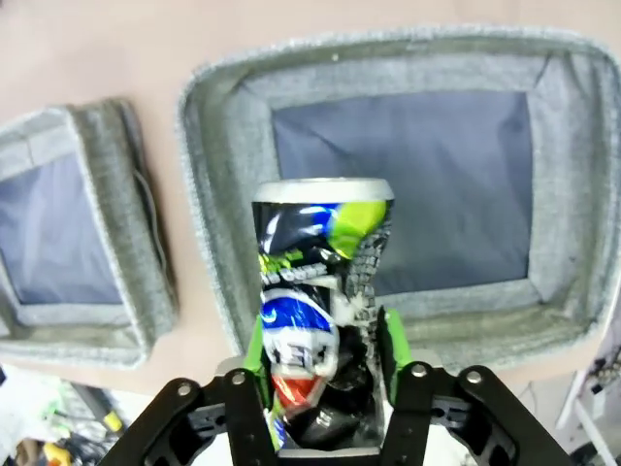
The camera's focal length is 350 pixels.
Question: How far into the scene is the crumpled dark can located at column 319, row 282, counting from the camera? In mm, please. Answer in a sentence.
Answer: Its depth is about 104 mm.

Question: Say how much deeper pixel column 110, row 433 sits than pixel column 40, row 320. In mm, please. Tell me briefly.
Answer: Looks like 250 mm.

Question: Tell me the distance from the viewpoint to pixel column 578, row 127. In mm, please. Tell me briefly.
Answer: Roughly 208 mm.

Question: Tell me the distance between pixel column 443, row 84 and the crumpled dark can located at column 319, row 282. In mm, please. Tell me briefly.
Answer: Straight line: 202 mm.

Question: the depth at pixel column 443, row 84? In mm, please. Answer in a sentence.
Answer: Its depth is about 230 mm.

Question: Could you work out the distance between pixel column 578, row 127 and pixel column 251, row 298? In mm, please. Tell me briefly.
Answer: Straight line: 290 mm.

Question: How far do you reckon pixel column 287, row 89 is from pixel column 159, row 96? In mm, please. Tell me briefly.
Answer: Looks like 111 mm.

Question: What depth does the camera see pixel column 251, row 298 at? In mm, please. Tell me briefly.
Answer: 262 mm.

